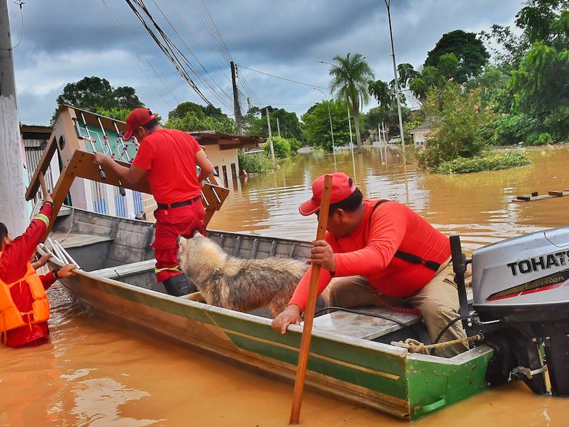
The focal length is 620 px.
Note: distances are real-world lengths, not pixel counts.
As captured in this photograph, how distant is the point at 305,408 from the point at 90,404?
5.70 ft

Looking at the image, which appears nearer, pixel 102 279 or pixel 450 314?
pixel 450 314

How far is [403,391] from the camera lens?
12.0 feet

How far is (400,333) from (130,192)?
14.1 m

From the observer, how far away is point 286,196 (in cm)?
2374

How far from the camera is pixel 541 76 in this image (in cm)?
3927

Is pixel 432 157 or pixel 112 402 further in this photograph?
pixel 432 157

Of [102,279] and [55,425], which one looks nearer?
[55,425]

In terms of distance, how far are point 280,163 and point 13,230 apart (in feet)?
163

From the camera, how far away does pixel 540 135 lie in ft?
134

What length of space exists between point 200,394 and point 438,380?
6.33ft

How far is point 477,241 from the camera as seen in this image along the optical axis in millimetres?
10554

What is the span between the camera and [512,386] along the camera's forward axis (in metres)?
4.15

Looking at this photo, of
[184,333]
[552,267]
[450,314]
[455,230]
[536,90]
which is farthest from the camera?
[536,90]

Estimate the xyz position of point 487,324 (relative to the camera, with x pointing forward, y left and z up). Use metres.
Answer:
(3.90, -1.25, -0.69)

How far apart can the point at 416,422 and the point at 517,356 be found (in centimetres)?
75

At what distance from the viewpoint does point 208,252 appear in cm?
562

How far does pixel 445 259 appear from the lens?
4669 mm

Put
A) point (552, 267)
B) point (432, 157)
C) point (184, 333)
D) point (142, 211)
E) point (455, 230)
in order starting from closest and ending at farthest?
point (552, 267) < point (184, 333) < point (455, 230) < point (142, 211) < point (432, 157)

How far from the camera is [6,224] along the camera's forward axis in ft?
25.4

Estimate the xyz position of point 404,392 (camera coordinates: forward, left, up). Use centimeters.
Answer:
(366, -70, -105)

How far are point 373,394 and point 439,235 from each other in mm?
1352

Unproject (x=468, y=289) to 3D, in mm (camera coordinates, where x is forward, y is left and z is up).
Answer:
(4786, -1383, -575)
